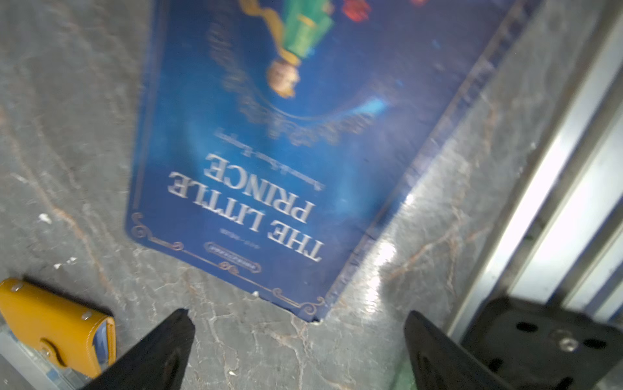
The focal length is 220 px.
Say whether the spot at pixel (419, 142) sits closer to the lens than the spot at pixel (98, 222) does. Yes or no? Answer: yes
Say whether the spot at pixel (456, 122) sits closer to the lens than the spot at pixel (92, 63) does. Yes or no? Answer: yes
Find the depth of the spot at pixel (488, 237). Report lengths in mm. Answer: 124
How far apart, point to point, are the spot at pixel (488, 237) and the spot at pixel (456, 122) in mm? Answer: 66
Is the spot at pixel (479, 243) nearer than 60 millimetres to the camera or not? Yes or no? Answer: no
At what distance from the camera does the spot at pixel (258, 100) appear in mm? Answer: 114
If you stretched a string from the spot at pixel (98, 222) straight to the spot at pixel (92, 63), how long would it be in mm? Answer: 109
